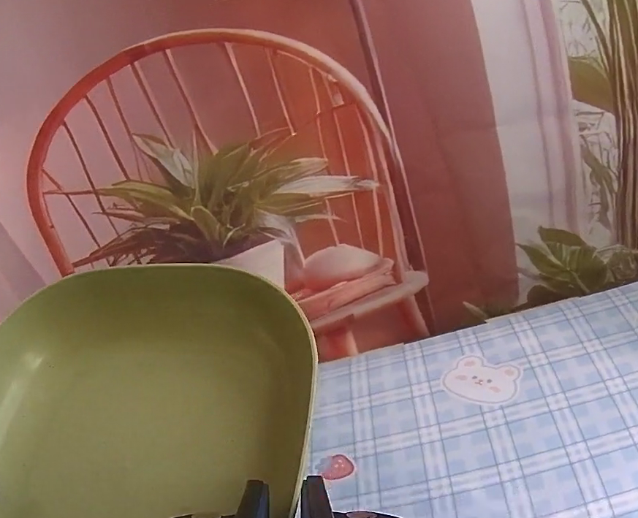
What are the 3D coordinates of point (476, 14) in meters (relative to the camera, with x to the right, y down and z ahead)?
(0.155, -0.247, 0.489)

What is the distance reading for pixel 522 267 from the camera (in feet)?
2.117

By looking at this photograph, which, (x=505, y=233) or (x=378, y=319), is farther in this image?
(x=378, y=319)

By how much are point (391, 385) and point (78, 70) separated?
0.434 metres

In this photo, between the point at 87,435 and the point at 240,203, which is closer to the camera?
the point at 87,435

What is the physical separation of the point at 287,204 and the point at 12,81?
0.332 meters

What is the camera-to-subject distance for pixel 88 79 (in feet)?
1.656

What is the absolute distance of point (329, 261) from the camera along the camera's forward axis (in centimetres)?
63.5

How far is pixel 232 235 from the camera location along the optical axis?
0.607 meters

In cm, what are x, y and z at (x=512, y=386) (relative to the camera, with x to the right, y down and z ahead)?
(15.8, 9.8, 41.5)

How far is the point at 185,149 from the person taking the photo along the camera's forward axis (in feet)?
1.819

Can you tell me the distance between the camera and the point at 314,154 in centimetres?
56.7

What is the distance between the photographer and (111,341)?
0.686ft

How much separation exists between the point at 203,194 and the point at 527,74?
36.8cm

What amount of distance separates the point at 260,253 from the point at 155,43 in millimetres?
262

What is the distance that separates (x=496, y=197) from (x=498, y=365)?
23.1 cm

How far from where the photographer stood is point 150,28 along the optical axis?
1.589 feet

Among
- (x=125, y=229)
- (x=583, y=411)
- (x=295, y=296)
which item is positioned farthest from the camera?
(x=295, y=296)

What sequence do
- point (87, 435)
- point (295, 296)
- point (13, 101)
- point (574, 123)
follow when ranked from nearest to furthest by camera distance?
point (87, 435)
point (13, 101)
point (574, 123)
point (295, 296)

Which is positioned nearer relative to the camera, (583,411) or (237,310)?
(237,310)

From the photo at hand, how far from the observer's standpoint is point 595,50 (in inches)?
19.82

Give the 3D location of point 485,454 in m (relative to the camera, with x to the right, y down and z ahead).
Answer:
(0.124, 0.138, 0.368)

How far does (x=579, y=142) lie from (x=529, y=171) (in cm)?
6.9
